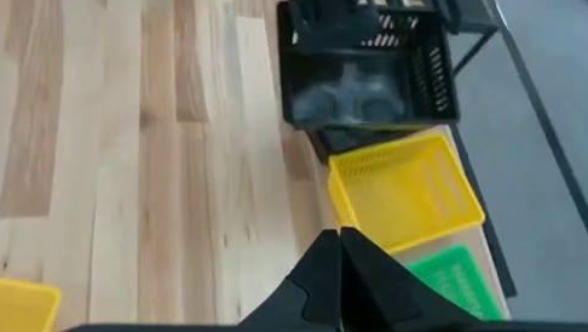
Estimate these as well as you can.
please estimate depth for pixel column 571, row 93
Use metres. roughly 2.090m
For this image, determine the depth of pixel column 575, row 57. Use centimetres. roughly 223.6cm
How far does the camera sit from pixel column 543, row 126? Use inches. roughly 75.6in
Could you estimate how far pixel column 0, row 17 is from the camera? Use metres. roughly 0.496m
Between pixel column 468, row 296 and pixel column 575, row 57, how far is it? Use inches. roughly 97.1in
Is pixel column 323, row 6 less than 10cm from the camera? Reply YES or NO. NO
